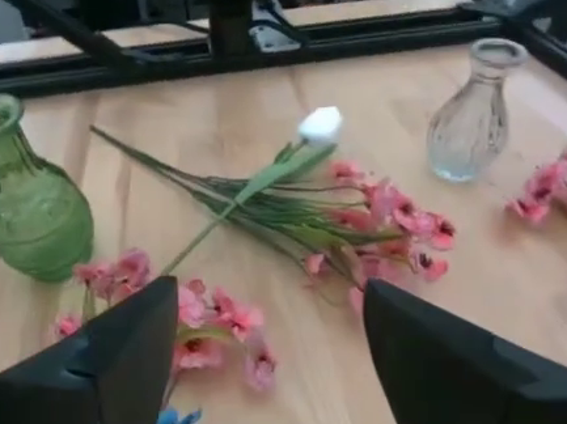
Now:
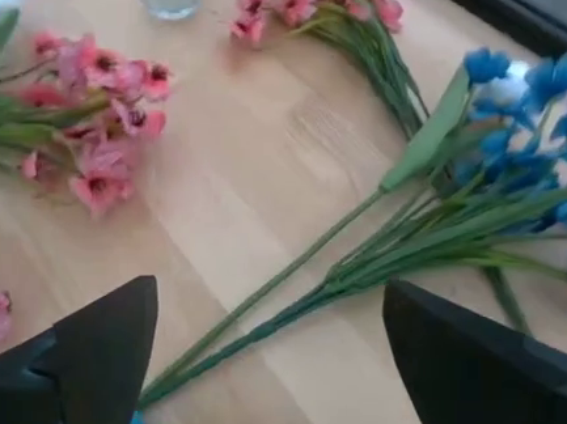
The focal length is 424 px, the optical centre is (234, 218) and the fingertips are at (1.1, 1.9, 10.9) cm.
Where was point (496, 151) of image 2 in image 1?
out of view
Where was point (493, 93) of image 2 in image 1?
out of view
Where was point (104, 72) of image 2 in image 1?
[404, 215]
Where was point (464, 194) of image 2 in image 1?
out of view
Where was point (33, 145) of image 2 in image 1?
[319, 248]
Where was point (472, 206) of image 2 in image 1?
out of view
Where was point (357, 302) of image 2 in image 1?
out of view
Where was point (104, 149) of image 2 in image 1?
[382, 273]
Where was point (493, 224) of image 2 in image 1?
out of view
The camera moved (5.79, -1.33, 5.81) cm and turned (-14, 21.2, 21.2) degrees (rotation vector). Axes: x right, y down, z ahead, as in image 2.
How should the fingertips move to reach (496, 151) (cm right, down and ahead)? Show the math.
Match in image 1: out of view, so can't triangulate
Estimated depth ~ 22.6 cm
Right of the camera ~ 14.2 cm
Down from the camera ~ -3.7 cm
Offset = (right, down, depth) - fingertips = (14.2, -3.7, 22.6) - (1.1, 1.9, 10.9) = (13.1, -5.6, 11.7) cm
Is that point where the fingertips would close? no
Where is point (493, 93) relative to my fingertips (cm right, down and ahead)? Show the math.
Match in image 1: out of view, so can't triangulate
Estimated depth ~ 24.4 cm
Right of the camera ~ 15.1 cm
Down from the camera ~ -7.3 cm
Offset = (right, down, depth) - fingertips = (15.1, -7.3, 24.4) - (1.1, 1.9, 10.9) = (14.0, -9.2, 13.5) cm
Is that point where the fingertips would close? no
